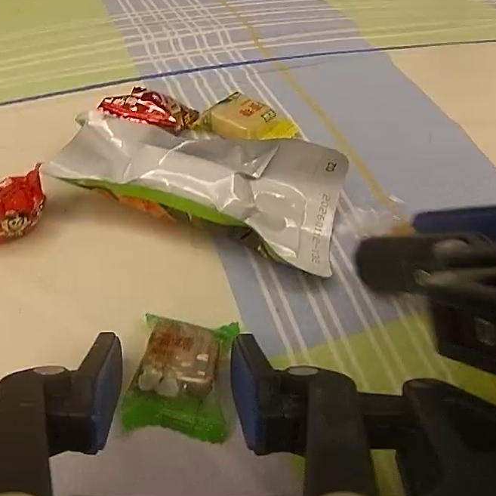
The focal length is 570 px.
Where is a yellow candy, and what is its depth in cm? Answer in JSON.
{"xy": [243, 117], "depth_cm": 24.8}
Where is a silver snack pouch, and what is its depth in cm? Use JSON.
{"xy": [217, 192], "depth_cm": 20.0}
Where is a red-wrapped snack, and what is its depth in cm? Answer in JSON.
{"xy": [145, 107], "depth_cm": 23.2}
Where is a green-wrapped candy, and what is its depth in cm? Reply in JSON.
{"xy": [180, 374], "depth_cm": 15.0}
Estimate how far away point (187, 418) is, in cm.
15.0
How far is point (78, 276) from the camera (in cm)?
19.6
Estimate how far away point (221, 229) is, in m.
0.21
